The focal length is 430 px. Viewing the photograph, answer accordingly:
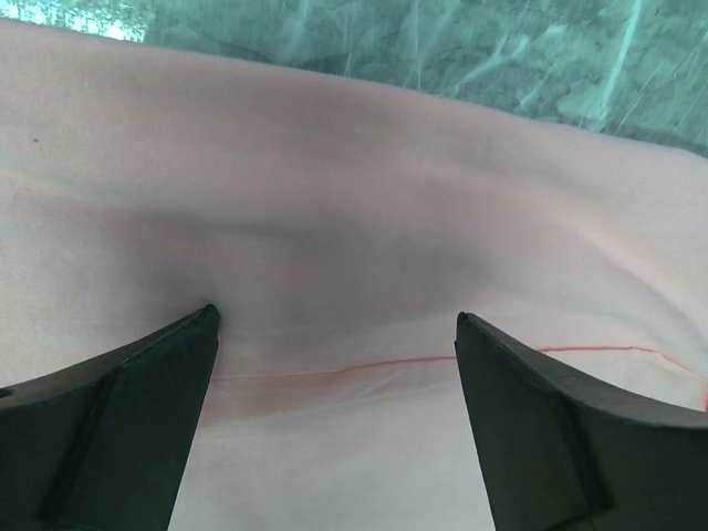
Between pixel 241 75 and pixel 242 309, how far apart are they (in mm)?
76

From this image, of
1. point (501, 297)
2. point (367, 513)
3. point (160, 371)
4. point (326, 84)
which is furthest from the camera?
point (367, 513)

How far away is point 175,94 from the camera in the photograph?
122 millimetres

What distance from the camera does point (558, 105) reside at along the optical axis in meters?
0.162

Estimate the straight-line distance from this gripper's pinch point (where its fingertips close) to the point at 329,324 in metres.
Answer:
0.017

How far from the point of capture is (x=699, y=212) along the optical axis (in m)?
0.203

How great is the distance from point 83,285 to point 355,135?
0.099 m

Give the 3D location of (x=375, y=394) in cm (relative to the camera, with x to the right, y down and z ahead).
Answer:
(1.0, 5.5, 19.0)

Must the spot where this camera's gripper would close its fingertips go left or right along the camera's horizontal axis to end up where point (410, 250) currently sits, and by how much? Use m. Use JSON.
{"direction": "right", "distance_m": 0.028}

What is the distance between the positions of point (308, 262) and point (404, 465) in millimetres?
123

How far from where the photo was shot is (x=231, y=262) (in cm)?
14.7

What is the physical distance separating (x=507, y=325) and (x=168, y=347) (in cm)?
14.7

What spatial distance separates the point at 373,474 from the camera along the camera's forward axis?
210 millimetres

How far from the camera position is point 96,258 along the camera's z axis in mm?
134

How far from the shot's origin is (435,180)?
158 mm

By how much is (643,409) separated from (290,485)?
16.7 centimetres

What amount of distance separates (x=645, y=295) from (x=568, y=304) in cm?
4.7

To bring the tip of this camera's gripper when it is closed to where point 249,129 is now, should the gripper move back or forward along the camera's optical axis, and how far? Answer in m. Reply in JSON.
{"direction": "back", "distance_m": 0.018}

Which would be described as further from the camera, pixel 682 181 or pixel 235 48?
pixel 682 181

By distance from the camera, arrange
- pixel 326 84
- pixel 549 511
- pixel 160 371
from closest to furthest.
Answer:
pixel 549 511
pixel 160 371
pixel 326 84

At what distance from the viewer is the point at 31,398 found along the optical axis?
0.073m

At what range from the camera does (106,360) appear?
0.097m

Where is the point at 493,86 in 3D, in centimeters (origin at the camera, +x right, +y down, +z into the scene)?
(5.0, -6.4, 15.2)

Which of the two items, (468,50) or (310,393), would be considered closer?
(468,50)

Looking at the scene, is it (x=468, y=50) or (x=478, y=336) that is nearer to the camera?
(x=478, y=336)

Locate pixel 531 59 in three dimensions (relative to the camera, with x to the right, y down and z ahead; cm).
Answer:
(6.3, -7.4, 15.2)

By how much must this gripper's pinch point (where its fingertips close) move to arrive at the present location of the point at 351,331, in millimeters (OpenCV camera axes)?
(5, 7, 21)
